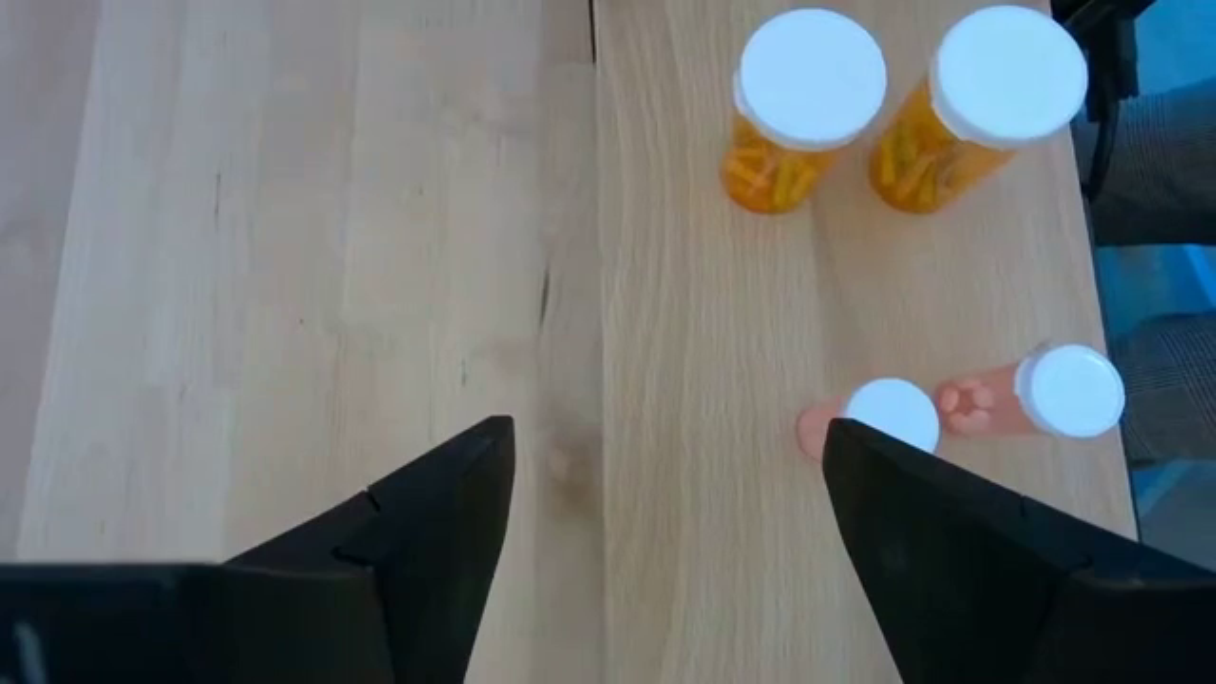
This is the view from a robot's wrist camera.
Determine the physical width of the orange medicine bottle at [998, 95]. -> Around 3.9 centimeters.
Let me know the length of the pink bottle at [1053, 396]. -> Around 6.5 centimeters.
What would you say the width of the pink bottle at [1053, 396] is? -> Around 2.3 centimeters.
